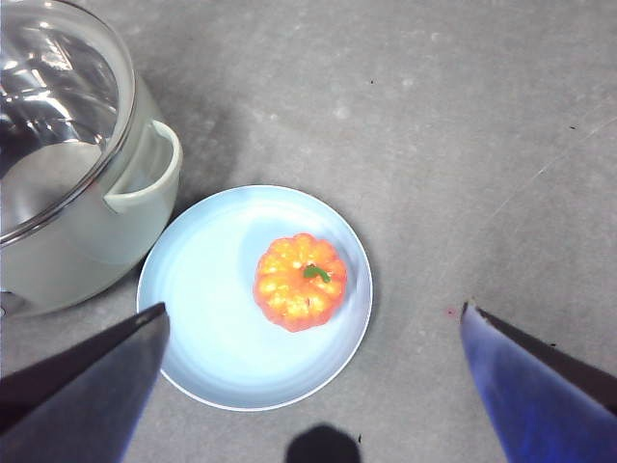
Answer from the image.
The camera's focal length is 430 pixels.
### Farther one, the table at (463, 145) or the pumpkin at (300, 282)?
the table

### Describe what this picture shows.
A small orange pumpkin sits on a light blue plate beside a shiny metal pot on a grey surface, with dark gripper fingers at the bottom edge.

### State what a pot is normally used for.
Cooking food

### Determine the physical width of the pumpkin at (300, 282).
7.5 centimeters

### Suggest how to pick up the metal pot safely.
Grip it by its handle.

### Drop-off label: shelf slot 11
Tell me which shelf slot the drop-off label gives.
The label gives shelf slot 11.

